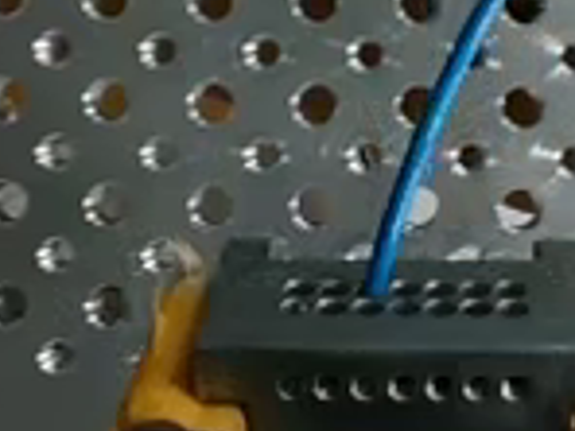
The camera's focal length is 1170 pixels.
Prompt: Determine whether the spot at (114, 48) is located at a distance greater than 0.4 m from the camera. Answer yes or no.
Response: No.

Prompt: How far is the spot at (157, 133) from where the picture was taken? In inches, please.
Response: 9.0 in.

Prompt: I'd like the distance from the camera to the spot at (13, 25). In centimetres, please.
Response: 22.8 cm.

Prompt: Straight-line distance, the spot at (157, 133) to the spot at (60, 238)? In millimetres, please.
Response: 28 mm.

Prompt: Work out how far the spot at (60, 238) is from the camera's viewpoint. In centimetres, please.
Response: 23.2 cm.

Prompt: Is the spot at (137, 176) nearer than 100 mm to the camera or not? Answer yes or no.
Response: No.

